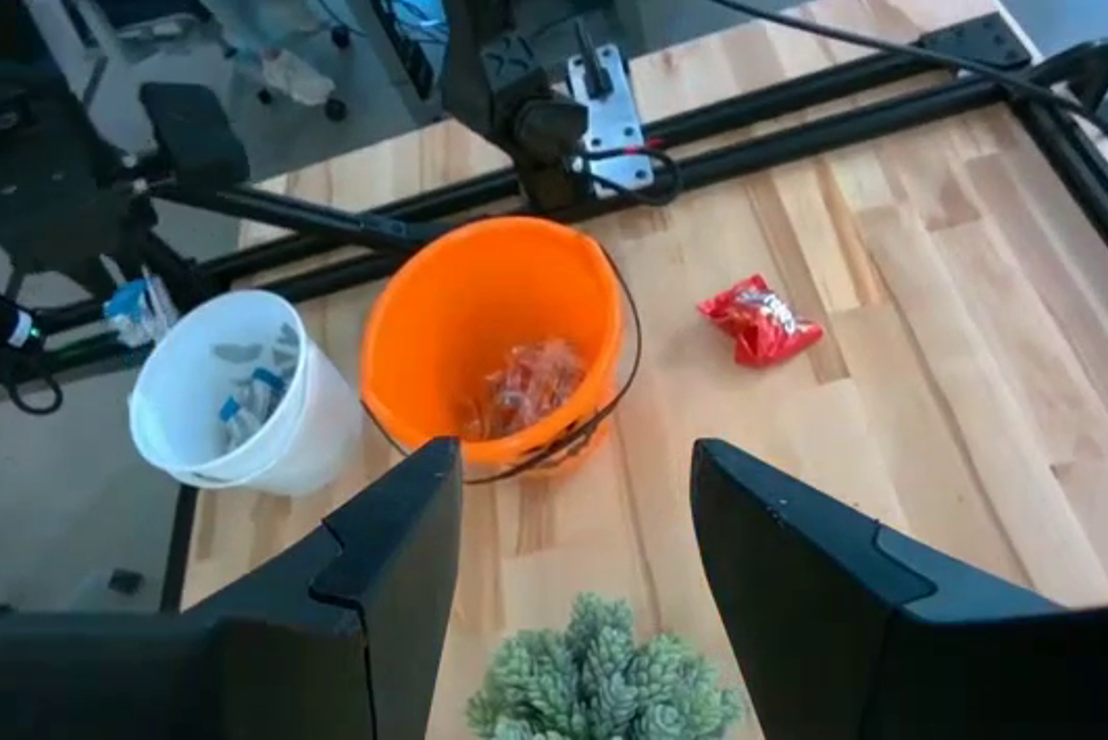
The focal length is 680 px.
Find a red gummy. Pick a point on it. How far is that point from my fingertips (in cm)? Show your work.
Where the fingertips would meet: pixel (594, 476), depth ≈ 10.9 cm
Red gummy: pixel (748, 311), depth ≈ 48.3 cm
Forward = object depth − fingertip depth = 48.3 − 10.9 = 37.4 cm
Right of the fingertips ≈ 14.7 cm
Down from the fingertips ≈ -5.4 cm
Straight-line distance = √(forward² + right² + down²) = √(37.4² + 14.7² + (-5.4)²) = 40.5 cm
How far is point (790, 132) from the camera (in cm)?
56.0
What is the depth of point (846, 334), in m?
0.48
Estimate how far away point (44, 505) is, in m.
1.80
